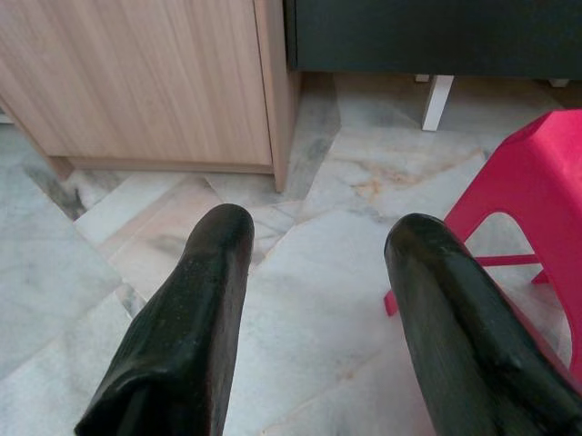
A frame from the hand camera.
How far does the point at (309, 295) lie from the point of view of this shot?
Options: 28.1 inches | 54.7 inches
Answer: 28.1 inches
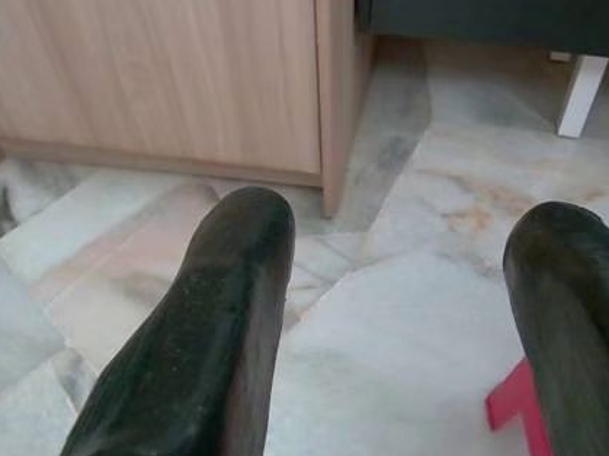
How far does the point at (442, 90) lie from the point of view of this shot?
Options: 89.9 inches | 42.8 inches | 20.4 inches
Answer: 42.8 inches
